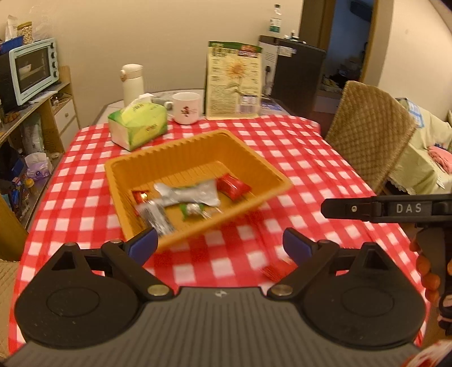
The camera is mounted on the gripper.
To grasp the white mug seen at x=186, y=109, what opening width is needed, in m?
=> 0.087m
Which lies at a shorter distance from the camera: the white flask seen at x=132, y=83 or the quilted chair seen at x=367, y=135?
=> the white flask
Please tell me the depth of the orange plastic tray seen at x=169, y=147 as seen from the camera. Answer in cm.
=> 41.1cm
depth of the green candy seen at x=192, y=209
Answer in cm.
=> 35.1cm
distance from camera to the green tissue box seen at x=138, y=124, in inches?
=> 18.7in
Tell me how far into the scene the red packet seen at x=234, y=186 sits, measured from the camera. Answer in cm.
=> 38.0cm
